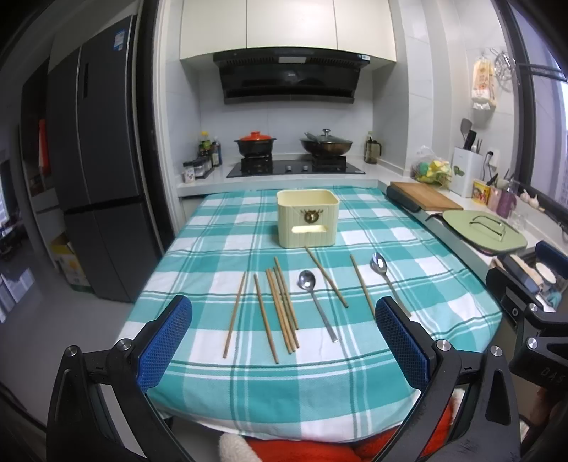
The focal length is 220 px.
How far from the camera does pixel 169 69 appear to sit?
2.414 ft

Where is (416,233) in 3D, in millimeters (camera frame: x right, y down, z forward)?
(452, -6, 638)

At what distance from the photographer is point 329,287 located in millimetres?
448

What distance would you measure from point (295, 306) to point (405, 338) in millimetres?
345

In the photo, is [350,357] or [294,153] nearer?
[350,357]

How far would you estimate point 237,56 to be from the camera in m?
0.853

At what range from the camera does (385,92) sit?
109.8 centimetres

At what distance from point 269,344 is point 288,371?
61mm

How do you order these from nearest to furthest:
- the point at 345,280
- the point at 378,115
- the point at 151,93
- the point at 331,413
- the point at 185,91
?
1. the point at 331,413
2. the point at 345,280
3. the point at 151,93
4. the point at 185,91
5. the point at 378,115

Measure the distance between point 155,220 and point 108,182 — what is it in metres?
0.364

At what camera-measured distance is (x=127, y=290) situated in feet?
3.983

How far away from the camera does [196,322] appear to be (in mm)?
368

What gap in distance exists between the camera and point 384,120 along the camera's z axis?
1.206 meters

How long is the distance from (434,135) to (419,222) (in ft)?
2.264

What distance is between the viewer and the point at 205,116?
130.8 cm

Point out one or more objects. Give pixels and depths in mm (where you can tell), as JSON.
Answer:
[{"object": "dark fridge", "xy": [96, 160]}, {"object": "stove", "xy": [295, 167], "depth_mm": 1220}, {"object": "wooden cutting board", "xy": [424, 195], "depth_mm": 739}, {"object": "cream utensil box", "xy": [307, 218], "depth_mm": 544}, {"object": "teal checked tablecloth", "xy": [213, 227], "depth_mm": 713}, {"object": "green lidded pan", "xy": [485, 233]}]

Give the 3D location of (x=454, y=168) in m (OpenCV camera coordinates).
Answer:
(0.904, -0.350, 0.848)
